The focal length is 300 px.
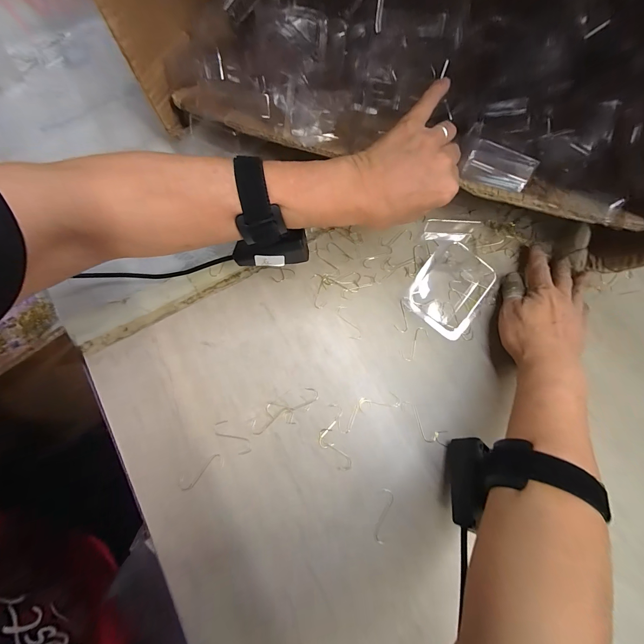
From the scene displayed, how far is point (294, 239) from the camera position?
283 millimetres

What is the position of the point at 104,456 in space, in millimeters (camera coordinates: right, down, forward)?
(-330, 204, 464)

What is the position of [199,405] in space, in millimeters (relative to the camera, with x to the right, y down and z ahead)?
(-120, 82, 299)

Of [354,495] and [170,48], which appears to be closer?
[354,495]

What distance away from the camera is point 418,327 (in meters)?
0.332

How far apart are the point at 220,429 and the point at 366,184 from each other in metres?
0.258

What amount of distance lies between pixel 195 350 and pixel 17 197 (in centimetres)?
17.8

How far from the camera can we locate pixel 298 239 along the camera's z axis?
11.15 inches

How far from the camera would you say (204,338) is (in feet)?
1.057

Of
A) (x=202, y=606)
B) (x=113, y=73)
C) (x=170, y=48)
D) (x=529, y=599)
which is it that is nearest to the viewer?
(x=529, y=599)

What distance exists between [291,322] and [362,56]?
1.025 ft

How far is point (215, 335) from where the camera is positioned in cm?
32.4

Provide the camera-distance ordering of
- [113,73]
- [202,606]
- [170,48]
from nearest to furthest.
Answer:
[202,606]
[170,48]
[113,73]

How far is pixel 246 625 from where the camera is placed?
0.806 feet

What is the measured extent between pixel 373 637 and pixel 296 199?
34.6cm

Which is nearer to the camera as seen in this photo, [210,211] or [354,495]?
[210,211]

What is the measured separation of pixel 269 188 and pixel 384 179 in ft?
0.307

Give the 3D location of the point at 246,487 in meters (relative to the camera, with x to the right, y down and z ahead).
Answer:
(-0.069, 0.151, 0.278)

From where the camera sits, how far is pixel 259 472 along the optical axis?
28.3 centimetres

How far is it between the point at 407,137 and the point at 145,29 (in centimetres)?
27.6

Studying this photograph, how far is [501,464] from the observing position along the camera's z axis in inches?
8.50

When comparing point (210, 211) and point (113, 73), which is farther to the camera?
point (113, 73)

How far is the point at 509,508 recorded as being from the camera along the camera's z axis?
0.190 meters
